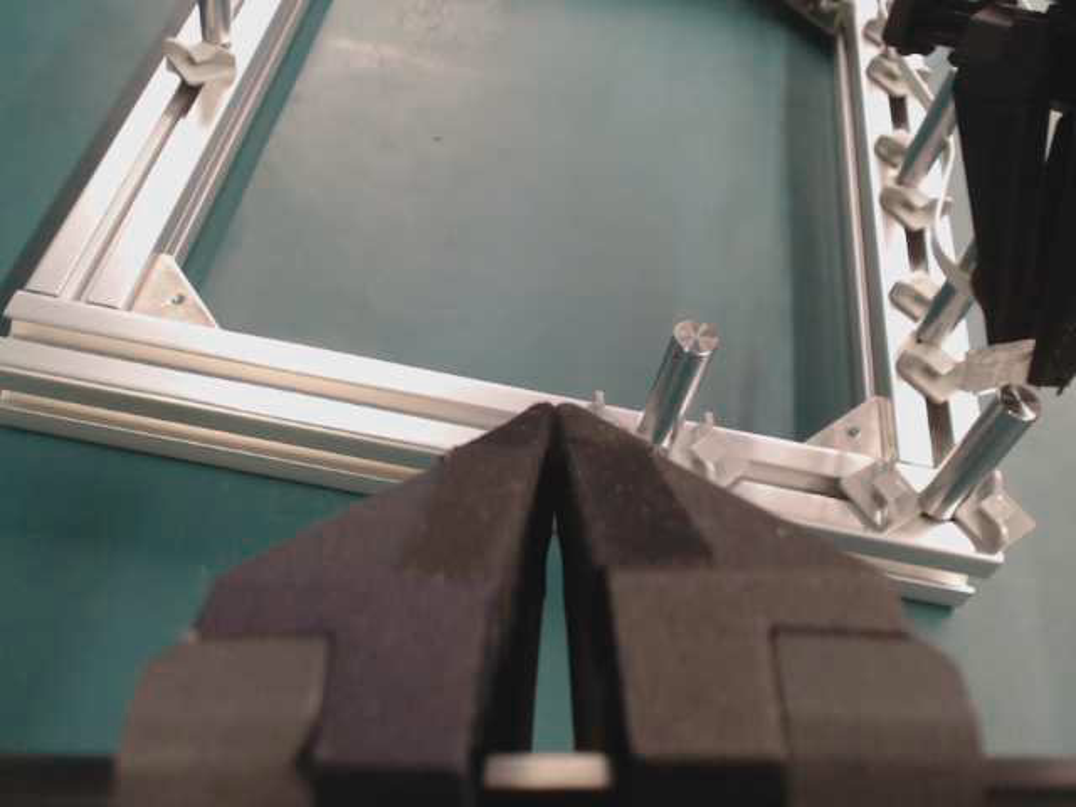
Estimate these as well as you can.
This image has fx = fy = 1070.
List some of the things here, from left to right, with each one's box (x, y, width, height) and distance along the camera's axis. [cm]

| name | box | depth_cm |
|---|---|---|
| aluminum profile frame | [0, 0, 1004, 605] | 31.4 |
| triangular metal bracket | [131, 254, 88, 74] | 33.5 |
| metal clip | [163, 0, 74, 87] | 39.0 |
| silver metal rod | [637, 321, 81, 126] | 27.4 |
| metal clip | [671, 412, 79, 76] | 31.4 |
| triangular metal bracket | [807, 397, 89, 65] | 34.1 |
| metal clip | [839, 461, 81, 70] | 31.4 |
| metal clip | [862, 8, 26, 39] | 46.9 |
| metal clip | [866, 54, 44, 44] | 45.2 |
| metal clip | [874, 131, 36, 37] | 42.1 |
| metal clip | [879, 185, 63, 47] | 40.1 |
| metal clip | [889, 271, 49, 50] | 37.0 |
| silver metal rod | [896, 71, 61, 116] | 38.9 |
| silver metal rod | [916, 281, 57, 65] | 34.7 |
| silver metal rod | [920, 385, 121, 135] | 27.6 |
| metal clip | [955, 471, 81, 82] | 31.3 |

